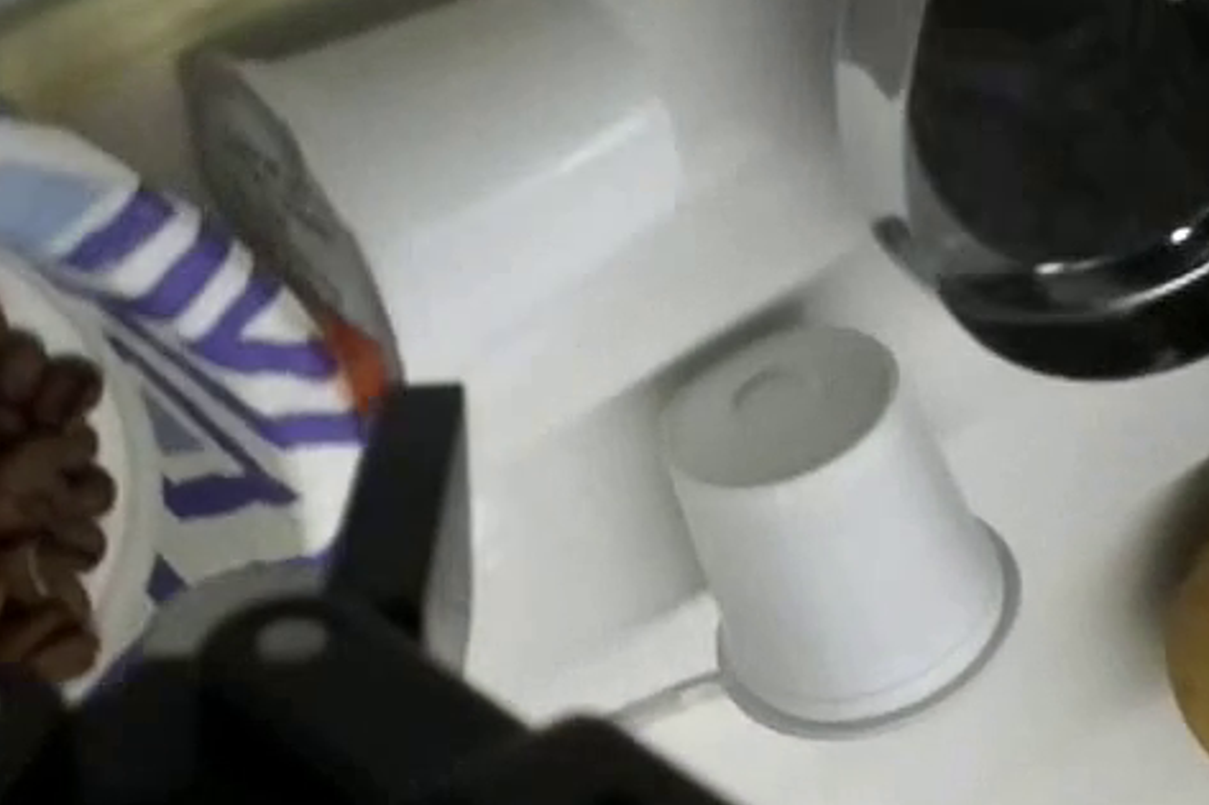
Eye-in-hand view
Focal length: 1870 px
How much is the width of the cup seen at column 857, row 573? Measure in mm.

about 39 millimeters

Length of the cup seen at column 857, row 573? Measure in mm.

about 61 millimeters

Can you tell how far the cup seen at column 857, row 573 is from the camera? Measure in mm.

about 275 millimeters

